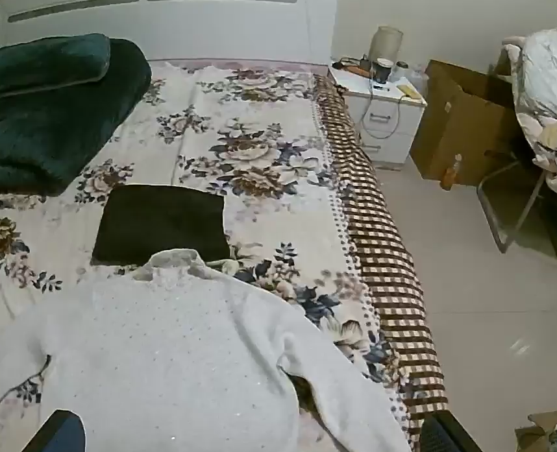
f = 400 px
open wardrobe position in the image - not in frame
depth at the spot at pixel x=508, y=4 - 1.67 m
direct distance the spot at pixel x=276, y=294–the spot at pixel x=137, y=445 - 0.44 m
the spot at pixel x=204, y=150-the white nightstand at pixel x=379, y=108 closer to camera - the spot at pixel x=204, y=150
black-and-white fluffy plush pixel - no black-and-white fluffy plush in this image
